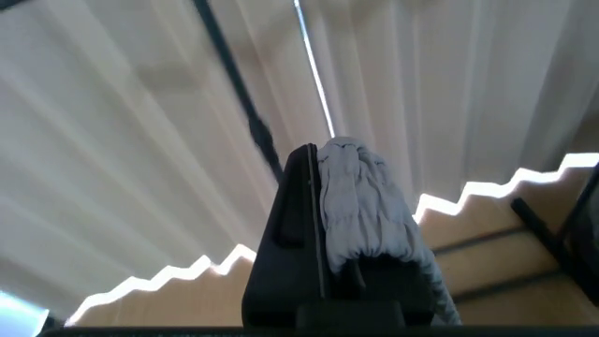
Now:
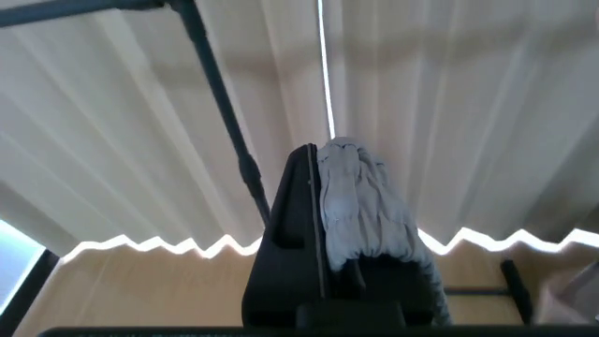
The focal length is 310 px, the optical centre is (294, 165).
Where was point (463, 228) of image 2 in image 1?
[468, 183]
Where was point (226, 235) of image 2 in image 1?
[239, 245]
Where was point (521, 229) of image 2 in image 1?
[520, 168]
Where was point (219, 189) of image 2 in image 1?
[223, 195]
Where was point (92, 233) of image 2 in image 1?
[96, 283]
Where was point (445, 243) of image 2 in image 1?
[455, 202]
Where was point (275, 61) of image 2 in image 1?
[256, 42]
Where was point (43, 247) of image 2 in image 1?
[46, 314]
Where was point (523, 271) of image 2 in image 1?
[533, 204]
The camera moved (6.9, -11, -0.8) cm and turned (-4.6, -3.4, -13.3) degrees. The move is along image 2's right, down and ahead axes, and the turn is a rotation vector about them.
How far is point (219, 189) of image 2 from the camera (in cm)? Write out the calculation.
In image 1: (223, 195)
Lens distortion: small
With the camera's turn undone = (223, 195) rotated by (4.6, 3.4, 13.3) degrees = (240, 155)
Shift in y = 155 − 189 = -34 px
Pixels from centre = 155 − 165 = -10 px
Depth = (focal length × move down − pixels from centre × move ahead) ÷ shift = (310 × (-11) − (-10) × (-0.8)) ÷ (-34) = (-3410 − 8) ÷ (-34) = -3418 ÷ (-34) = 100.5 cm
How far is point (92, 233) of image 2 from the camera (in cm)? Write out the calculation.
In image 1: (96, 283)
Lens distortion: small
With the camera's turn undone = (96, 283) rotated by (4.6, 3.4, 13.3) degrees = (107, 208)
Shift in y = 208 − 233 = -25 px
Pixels from centre = 208 − 165 = 43 px
Depth = (focal length × move down − pixels from centre × move ahead) ÷ shift = (310 × (-11) − 43 × (-0.8)) ÷ (-25) = (-3410 − (-34.4)) ÷ (-25) = -3375.6 ÷ (-25) = 135.0 cm
